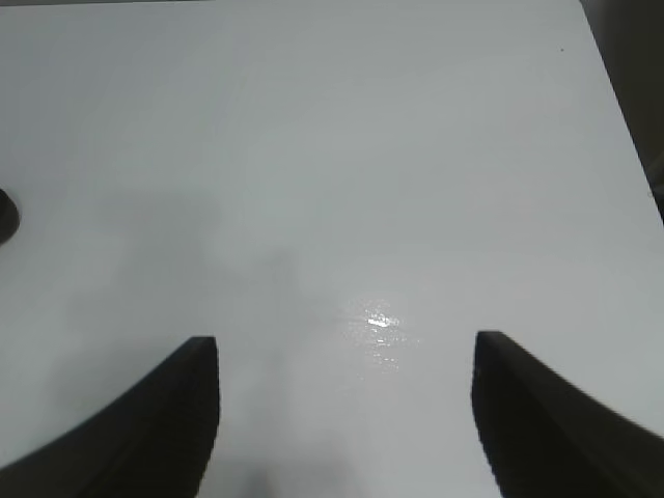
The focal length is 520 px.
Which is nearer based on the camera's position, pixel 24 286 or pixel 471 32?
pixel 24 286

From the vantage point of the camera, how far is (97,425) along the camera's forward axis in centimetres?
8.1

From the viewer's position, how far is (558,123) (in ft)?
1.581

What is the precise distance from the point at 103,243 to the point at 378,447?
0.840ft

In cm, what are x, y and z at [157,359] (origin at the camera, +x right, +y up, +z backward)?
(-11.9, -8.7, -35.5)

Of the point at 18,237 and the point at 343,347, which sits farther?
the point at 18,237

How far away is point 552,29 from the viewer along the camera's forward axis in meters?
0.565

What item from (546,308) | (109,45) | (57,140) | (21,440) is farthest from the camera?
(109,45)

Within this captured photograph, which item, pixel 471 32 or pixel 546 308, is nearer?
pixel 546 308

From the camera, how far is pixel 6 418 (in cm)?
33.3

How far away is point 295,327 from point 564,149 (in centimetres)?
28.8

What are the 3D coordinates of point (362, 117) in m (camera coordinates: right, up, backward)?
(0.028, 0.107, -0.487)

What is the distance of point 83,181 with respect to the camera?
443mm

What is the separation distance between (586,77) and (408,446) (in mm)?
404

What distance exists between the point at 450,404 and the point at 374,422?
2.03 inches

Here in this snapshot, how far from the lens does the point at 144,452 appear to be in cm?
7.9

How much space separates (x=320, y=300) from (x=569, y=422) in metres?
0.305

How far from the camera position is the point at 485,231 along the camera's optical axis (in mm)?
414

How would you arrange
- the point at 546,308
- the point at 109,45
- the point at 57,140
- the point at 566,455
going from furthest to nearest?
the point at 109,45 → the point at 57,140 → the point at 546,308 → the point at 566,455

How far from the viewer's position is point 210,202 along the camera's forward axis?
0.431m

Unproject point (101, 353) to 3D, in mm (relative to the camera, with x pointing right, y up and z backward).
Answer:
(-158, -83, -357)

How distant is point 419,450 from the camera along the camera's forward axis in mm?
322

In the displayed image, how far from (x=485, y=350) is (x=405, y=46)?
0.494m
